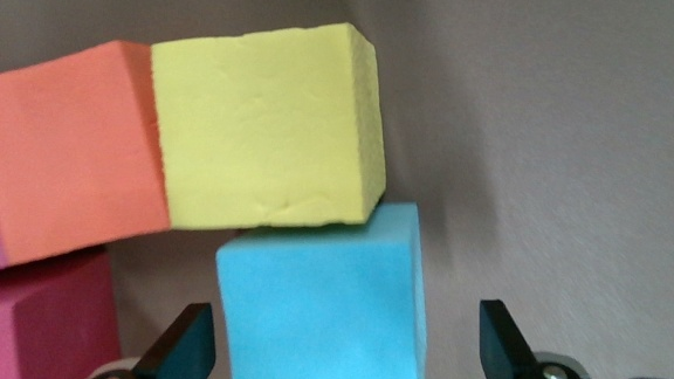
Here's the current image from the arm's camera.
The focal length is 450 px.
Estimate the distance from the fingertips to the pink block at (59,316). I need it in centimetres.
approximately 11.2 centimetres
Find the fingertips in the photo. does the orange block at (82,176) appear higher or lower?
higher
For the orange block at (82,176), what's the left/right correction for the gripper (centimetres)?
8.6 centimetres left
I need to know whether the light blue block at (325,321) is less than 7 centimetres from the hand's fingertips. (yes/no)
yes
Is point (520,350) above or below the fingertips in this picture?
below
